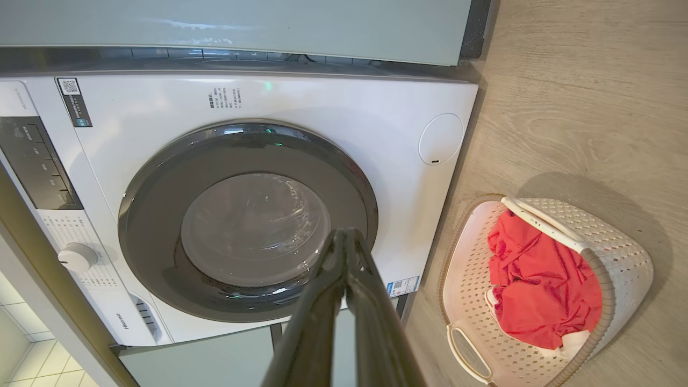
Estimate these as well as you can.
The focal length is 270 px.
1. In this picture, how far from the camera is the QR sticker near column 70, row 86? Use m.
Approximately 0.351 meters
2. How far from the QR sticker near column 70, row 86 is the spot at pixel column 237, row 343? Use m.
Approximately 0.655 meters
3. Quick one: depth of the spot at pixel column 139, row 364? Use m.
Approximately 0.627 meters
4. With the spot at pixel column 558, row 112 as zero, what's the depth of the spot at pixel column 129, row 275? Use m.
Approximately 0.089 meters
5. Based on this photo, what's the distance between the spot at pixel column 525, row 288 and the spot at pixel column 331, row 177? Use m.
Approximately 0.367 meters
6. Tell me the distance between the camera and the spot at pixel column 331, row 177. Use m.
Approximately 0.492 meters
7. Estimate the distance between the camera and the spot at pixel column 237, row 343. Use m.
Approximately 0.692 meters
